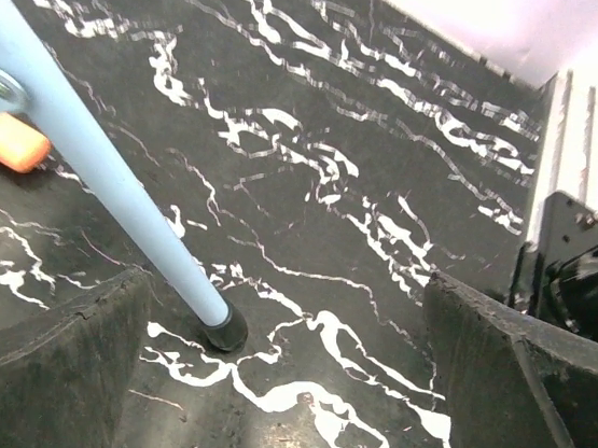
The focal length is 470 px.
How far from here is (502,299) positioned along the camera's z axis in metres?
0.308

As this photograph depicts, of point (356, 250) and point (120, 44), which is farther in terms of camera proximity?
point (120, 44)

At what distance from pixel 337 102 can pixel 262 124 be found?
0.070 metres

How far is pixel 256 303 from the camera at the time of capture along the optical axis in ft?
0.814

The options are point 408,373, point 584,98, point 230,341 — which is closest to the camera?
point 230,341

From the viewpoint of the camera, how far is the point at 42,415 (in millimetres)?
85

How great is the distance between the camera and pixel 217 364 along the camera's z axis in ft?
0.738

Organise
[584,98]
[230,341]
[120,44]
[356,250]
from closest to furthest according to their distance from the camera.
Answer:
[230,341], [356,250], [120,44], [584,98]

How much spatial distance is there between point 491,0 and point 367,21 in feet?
0.463

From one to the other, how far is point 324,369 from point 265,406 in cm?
3.7

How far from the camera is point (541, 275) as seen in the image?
0.322 meters

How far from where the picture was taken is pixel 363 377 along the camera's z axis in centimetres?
24.7

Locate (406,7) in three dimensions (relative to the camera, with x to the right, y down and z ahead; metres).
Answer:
(0.107, -0.216, 0.462)

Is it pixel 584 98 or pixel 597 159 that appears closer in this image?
pixel 597 159

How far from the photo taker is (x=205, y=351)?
0.741 feet

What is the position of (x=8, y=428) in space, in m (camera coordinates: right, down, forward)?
(-0.048, 0.033, 0.075)

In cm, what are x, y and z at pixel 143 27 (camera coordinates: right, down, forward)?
(-10.9, -13.8, 32.4)

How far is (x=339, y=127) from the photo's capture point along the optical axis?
339 mm

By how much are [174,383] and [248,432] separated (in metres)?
0.041

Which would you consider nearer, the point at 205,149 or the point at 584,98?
the point at 205,149

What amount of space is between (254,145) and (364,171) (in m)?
0.079

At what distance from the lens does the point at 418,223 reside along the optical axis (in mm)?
317

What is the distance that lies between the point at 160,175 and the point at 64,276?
0.255ft
